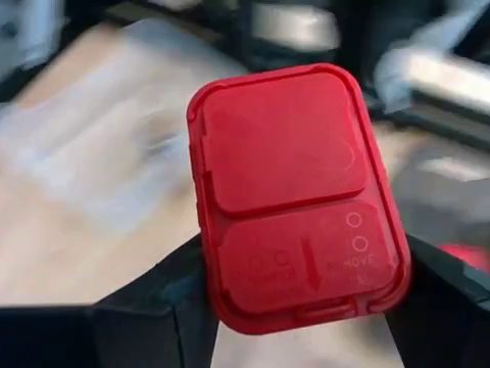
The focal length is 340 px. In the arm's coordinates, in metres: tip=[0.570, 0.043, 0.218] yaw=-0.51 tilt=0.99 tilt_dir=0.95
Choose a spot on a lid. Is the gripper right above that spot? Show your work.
Lid: at (287, 175)
Going straight down, the gripper lands at: (293, 241)
Error right in the image: about -0.010 m
Error up in the image: about 0.002 m
Image right, in the arm's axes = (cos(yaw), sin(yaw)) = (cos(-0.51), sin(-0.51)) = (0.873, -0.488)
Image up, in the arm's axes = (-sin(yaw), cos(yaw)) = (0.488, 0.873)
Move = error right * image right + error up * image up = -0.010 * (0.873, -0.488) + 0.002 * (0.488, 0.873) = (-0.008, 0.007) m
New position = tip + move = (0.570, 0.043) + (-0.008, 0.007) = (0.562, 0.050) m
Length of the move = sqrt((-0.008)^2 + 0.007^2) = 0.011 m
Lined up (within 0.02 m)? 0.011 < 0.02, so yes
